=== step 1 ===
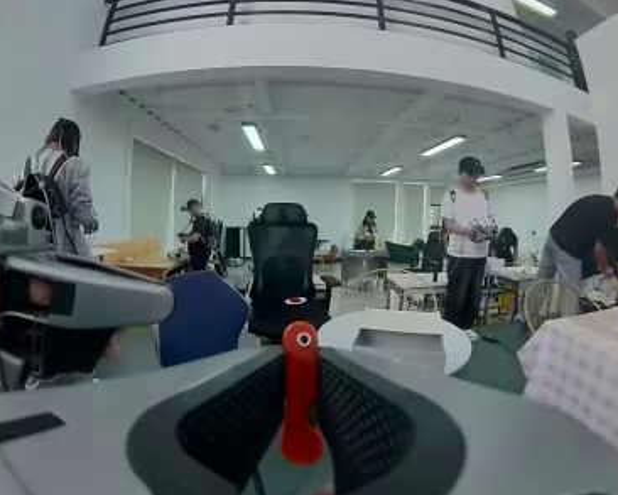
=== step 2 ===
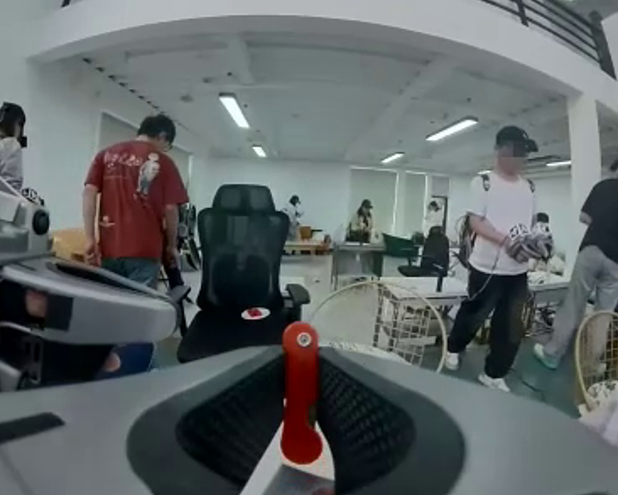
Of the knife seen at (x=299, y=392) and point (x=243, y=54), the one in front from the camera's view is the knife seen at (x=299, y=392).
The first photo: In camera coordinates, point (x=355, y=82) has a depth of 2.58 metres.
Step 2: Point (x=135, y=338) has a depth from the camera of 0.12 metres.
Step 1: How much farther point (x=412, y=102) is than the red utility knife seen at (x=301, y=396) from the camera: 2.78 metres.
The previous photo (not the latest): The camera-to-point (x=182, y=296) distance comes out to 0.91 metres.
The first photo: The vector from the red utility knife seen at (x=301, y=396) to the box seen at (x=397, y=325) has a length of 0.72 metres.
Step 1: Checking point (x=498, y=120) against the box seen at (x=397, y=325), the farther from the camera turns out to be point (x=498, y=120).
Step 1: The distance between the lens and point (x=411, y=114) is 3.10 metres.
